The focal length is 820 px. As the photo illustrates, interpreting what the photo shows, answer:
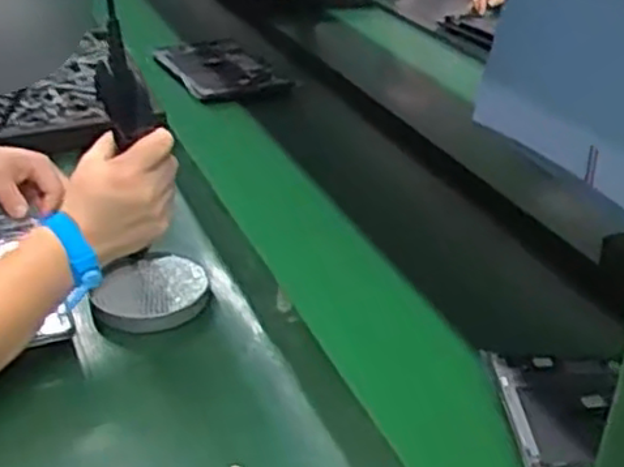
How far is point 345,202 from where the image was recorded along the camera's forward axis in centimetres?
118.6

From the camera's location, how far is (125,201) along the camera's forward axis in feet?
2.312

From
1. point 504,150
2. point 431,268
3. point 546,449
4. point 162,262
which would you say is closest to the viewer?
point 546,449

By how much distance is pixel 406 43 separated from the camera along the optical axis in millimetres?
1708

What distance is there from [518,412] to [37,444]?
38.0cm

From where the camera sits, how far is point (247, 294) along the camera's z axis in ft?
2.663

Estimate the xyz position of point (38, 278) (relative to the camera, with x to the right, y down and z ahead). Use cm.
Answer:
(-21.8, 3.6, 66.9)

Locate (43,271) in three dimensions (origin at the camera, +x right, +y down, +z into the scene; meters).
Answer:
(-0.215, 0.031, 0.671)

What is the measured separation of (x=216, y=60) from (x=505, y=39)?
0.590 metres

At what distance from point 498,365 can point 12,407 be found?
0.410 metres

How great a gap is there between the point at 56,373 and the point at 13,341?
0.075 meters

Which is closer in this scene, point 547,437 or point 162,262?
point 547,437

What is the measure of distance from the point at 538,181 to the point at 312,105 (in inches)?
21.50

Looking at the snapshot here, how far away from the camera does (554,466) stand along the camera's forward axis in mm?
603

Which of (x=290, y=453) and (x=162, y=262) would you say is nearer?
(x=290, y=453)

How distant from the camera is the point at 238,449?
24.96 inches

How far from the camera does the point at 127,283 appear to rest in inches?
31.80

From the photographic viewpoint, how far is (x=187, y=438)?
652mm

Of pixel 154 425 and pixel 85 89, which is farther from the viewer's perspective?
pixel 85 89

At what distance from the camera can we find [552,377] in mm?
688

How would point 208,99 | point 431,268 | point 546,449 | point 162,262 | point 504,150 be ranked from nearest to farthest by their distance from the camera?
1. point 546,449
2. point 162,262
3. point 431,268
4. point 208,99
5. point 504,150

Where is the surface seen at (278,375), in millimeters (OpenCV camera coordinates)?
(-28, 121, 708)

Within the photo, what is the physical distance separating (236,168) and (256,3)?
2.671 feet
